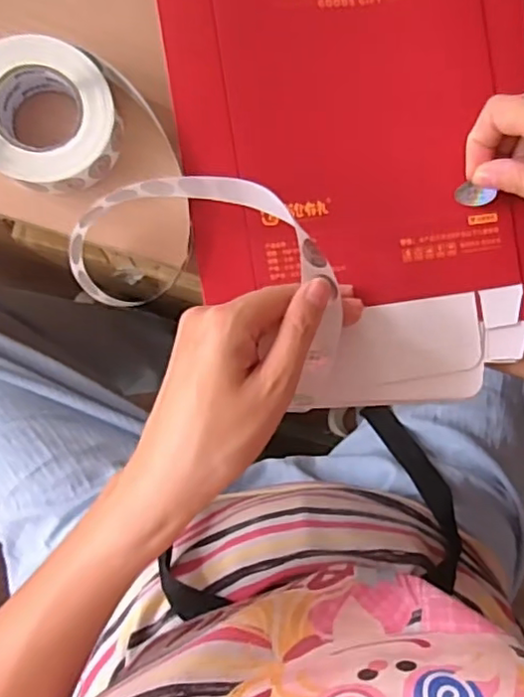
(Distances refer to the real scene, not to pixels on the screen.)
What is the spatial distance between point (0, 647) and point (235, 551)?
0.165 metres

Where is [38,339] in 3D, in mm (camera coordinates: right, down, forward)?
(-228, -9, 686)

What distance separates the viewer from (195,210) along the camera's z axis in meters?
0.341

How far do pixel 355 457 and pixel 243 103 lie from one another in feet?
1.105

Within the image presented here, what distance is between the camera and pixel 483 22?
0.347 metres

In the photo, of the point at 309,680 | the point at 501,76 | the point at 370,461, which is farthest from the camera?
the point at 370,461

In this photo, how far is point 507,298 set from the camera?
0.348m

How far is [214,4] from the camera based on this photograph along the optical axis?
342 millimetres

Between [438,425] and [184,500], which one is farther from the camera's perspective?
[438,425]

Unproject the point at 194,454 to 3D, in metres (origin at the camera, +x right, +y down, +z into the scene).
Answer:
(-0.028, 0.046, 0.271)

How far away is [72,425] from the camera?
0.592m

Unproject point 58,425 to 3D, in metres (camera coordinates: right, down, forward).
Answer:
(-0.178, 0.070, 0.586)

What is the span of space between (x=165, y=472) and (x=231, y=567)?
169mm

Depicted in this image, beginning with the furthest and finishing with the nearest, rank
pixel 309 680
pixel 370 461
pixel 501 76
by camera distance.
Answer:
pixel 370 461, pixel 501 76, pixel 309 680

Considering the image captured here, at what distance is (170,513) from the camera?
0.276 meters

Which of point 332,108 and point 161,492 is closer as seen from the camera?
point 161,492

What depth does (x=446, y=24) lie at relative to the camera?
1.144 ft

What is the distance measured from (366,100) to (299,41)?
0.049 meters

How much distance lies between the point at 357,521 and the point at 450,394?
0.135 metres

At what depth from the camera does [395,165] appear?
1.159 ft

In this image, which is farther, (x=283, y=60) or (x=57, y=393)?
(x=57, y=393)

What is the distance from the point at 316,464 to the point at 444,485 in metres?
0.130

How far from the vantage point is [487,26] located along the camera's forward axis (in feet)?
1.140
